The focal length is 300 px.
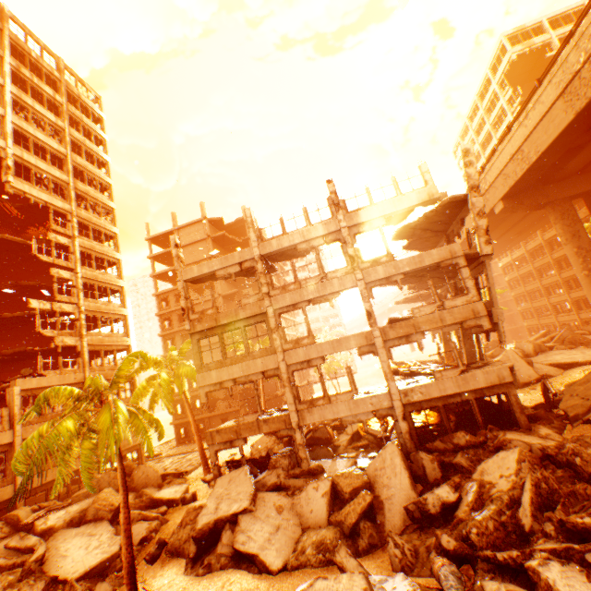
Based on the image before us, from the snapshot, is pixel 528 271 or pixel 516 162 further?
pixel 528 271

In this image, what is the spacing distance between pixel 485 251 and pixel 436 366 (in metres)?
9.30

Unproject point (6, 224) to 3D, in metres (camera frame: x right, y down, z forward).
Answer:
(-25.89, -6.32, 26.42)

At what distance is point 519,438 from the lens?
1119cm

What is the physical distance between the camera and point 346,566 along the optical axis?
25.6 ft

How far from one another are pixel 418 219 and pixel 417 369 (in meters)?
9.30

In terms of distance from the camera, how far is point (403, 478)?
1135 centimetres

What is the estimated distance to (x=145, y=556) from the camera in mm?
13086

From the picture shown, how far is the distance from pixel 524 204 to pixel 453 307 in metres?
18.8

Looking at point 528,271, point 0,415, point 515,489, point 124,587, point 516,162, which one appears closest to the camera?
point 515,489

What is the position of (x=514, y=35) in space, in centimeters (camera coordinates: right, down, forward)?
(2985, -3538, 4022)

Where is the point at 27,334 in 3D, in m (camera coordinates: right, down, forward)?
(-26.20, 3.83, 28.86)

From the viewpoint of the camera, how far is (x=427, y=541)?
8.69 meters

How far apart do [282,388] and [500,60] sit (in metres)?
58.7

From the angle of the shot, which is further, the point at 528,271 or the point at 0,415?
the point at 528,271

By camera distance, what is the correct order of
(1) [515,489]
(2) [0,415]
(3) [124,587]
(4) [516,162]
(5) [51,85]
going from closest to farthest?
1. (1) [515,489]
2. (3) [124,587]
3. (2) [0,415]
4. (4) [516,162]
5. (5) [51,85]

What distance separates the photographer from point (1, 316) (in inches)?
912

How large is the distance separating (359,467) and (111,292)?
2865 centimetres

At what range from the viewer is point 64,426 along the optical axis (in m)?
10.2

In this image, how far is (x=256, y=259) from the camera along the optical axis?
16.6 metres

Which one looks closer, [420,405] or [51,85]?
[420,405]

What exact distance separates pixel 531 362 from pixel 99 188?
142 ft

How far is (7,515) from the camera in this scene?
51.5 ft
